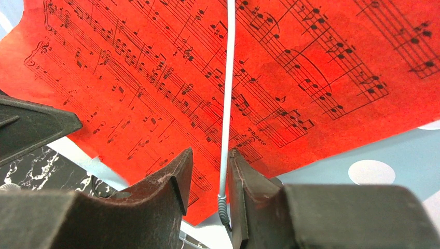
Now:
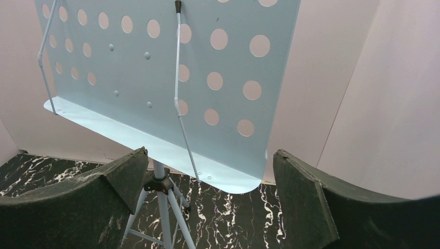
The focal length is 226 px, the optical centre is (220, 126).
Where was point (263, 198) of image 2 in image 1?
hidden
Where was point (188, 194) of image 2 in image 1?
hidden
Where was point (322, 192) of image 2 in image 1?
on the gripper
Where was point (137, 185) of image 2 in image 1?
on the gripper
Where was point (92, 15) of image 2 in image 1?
out of view
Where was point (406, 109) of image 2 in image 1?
out of view
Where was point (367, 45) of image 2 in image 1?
out of view
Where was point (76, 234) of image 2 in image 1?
on the gripper
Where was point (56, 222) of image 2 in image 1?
on the gripper
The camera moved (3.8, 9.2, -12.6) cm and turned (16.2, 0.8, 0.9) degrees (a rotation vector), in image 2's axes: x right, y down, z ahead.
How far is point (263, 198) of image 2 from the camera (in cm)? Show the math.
Match in image 1: hidden, so can't triangulate
Estimated depth ≈ 79.2 cm
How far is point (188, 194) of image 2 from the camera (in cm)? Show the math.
Match in image 1: hidden, so can't triangulate
Estimated depth ≈ 78.9 cm
